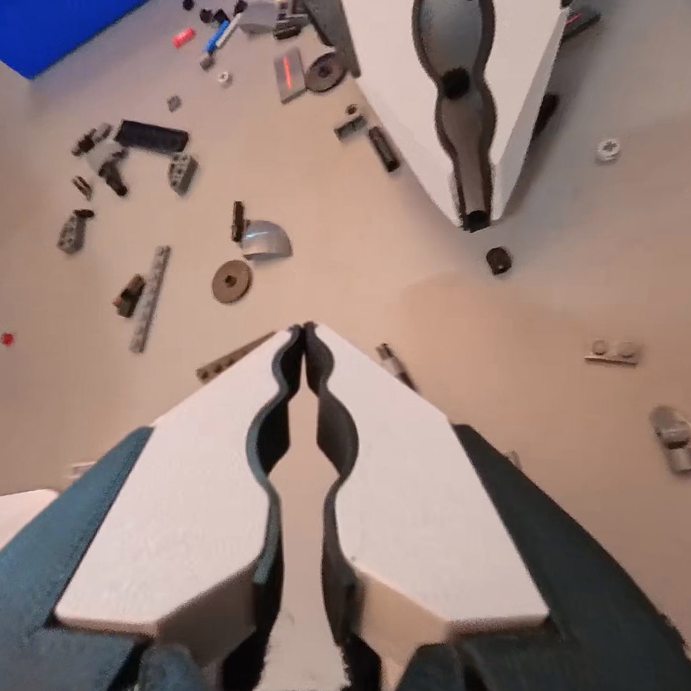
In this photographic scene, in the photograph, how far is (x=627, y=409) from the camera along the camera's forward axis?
18.2 centimetres

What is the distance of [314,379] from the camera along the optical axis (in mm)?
127

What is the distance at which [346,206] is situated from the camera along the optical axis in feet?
0.840

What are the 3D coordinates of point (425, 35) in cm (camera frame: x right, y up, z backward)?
(3.7, 15.2, -27.1)

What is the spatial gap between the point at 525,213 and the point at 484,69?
67 mm

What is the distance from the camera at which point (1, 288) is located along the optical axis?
1.151 feet

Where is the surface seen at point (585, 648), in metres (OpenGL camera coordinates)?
(0.028, -0.036, -0.060)

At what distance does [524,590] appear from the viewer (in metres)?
0.067

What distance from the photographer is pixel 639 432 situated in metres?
0.179

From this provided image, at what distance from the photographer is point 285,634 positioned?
0.653 ft

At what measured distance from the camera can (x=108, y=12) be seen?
383 millimetres

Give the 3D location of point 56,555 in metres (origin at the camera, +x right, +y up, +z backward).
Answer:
(-0.041, -0.030, -0.066)

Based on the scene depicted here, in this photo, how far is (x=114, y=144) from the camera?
33.6 centimetres
